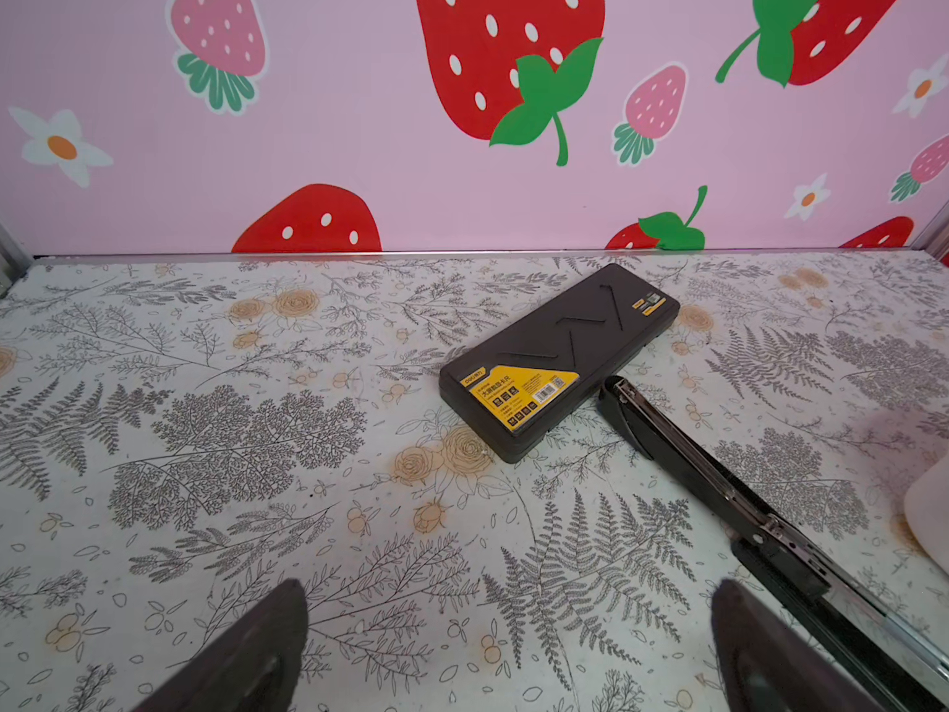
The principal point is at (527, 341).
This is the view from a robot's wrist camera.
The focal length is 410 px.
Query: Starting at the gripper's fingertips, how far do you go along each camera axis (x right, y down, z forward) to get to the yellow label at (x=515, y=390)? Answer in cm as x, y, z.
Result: (0.2, -3.1, 22.6)
